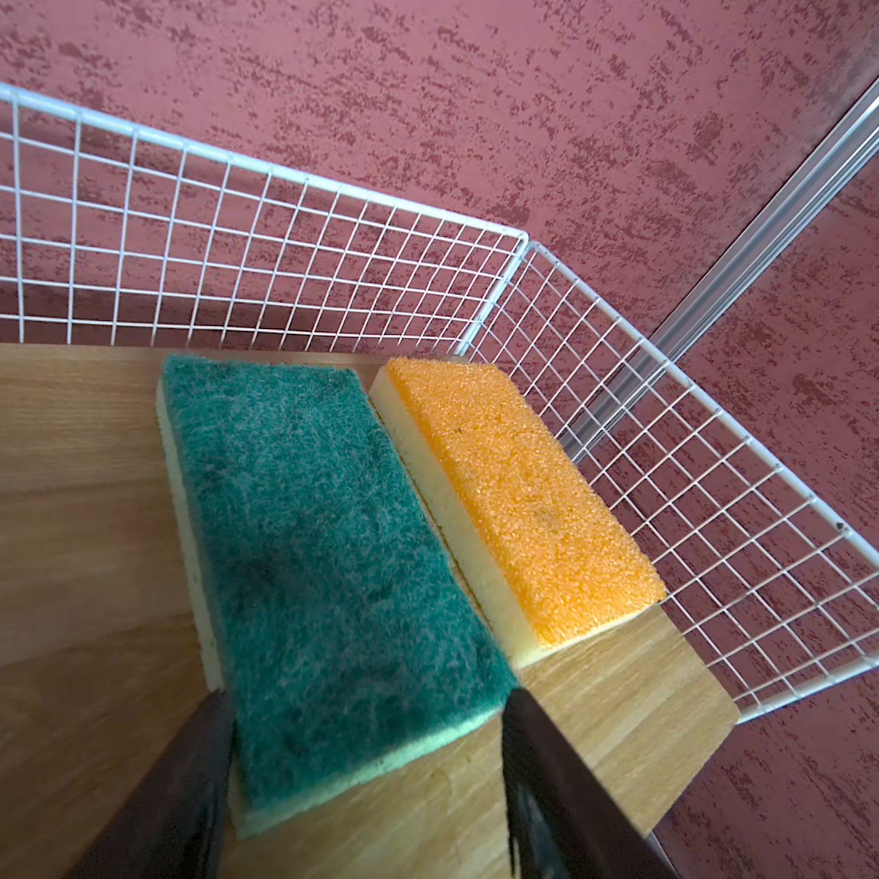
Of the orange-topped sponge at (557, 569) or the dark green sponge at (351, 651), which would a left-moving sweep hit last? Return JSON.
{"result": "the dark green sponge"}
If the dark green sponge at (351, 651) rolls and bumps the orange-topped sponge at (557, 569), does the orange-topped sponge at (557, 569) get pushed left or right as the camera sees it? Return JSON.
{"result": "right"}
